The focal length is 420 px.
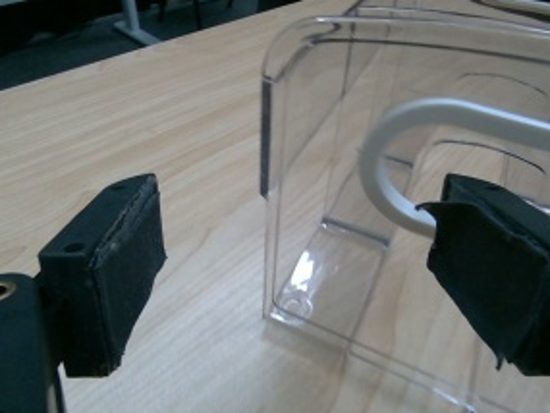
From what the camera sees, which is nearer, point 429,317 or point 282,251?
point 429,317

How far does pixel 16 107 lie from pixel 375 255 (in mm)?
302

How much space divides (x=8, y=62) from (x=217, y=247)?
197.9 cm

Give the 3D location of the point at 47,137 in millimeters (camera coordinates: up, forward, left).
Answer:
(50, 306, 168)

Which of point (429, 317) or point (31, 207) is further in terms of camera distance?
point (31, 207)

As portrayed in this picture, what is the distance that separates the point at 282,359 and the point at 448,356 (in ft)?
0.255

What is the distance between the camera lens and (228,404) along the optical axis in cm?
17.4

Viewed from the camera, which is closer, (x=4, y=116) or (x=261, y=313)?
(x=261, y=313)

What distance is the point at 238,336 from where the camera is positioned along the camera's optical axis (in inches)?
7.75

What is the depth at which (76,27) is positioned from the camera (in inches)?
80.21

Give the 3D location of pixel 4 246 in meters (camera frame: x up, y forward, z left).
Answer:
(-0.022, 0.230, 0.151)

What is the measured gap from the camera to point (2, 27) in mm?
1785

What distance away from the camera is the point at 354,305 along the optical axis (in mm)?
212

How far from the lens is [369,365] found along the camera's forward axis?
0.190m

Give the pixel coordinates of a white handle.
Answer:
[479, 126]

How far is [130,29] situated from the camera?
198.5 centimetres

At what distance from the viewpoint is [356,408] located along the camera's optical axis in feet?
0.576

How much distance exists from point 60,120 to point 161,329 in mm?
209
